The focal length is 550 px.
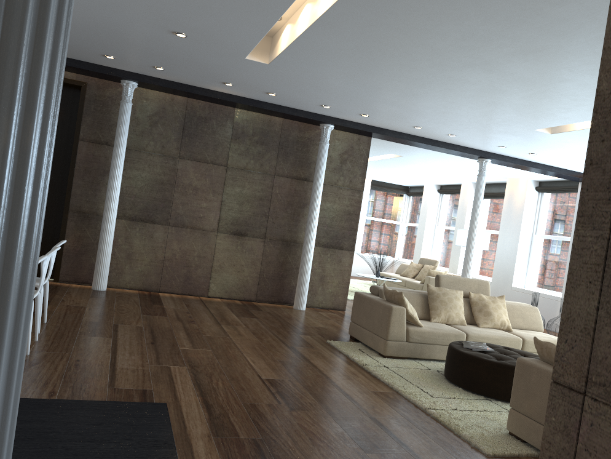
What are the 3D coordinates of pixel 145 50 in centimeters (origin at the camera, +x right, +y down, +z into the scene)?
(-182, -203, 622)

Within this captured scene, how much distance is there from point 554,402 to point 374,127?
7.53m

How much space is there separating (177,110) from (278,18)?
12.3 ft

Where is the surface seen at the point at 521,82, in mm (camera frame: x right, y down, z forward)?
(2111, -1432, 5322)

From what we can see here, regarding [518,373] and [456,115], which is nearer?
[518,373]

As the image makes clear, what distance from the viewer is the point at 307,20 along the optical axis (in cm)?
478

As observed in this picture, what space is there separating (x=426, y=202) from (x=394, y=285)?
3.14 metres

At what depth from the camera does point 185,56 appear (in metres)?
6.20

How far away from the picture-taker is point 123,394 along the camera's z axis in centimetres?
365

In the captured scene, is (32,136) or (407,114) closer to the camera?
(32,136)

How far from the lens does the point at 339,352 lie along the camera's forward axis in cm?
590

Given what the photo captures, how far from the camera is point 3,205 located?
0.43 metres

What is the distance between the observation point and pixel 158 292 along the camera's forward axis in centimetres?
806

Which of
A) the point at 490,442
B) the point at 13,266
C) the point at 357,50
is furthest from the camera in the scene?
the point at 357,50

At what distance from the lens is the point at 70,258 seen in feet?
25.1

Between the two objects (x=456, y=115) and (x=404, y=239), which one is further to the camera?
(x=404, y=239)

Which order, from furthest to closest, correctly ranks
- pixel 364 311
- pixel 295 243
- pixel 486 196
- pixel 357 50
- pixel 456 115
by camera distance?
1. pixel 486 196
2. pixel 295 243
3. pixel 456 115
4. pixel 364 311
5. pixel 357 50

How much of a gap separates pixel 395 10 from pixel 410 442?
3.08m

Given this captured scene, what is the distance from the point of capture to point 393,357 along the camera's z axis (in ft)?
19.4

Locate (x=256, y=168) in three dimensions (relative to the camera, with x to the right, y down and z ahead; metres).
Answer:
(-0.75, -0.93, 8.41)

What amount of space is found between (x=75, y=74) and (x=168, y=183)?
1.93m

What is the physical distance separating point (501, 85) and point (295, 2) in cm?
223

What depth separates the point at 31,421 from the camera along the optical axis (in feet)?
2.79
